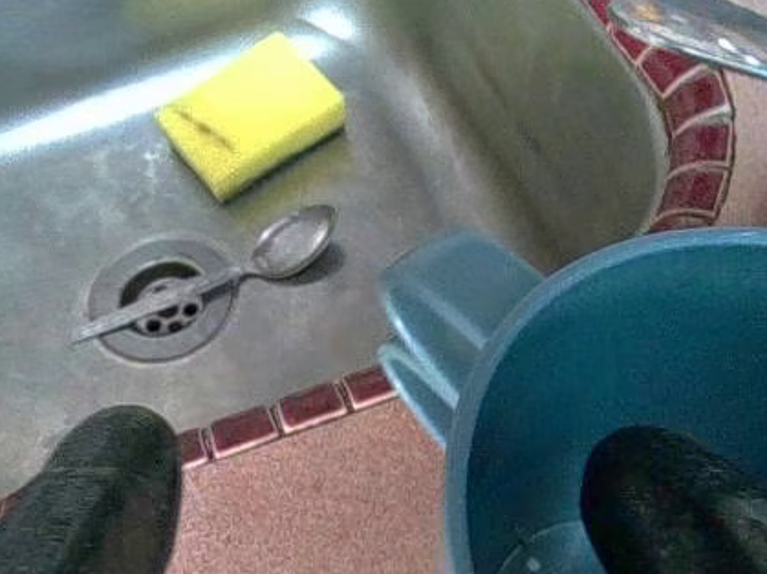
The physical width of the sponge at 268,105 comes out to 98 mm.
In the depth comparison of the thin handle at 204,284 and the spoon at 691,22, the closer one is the spoon.
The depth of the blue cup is 112 mm.
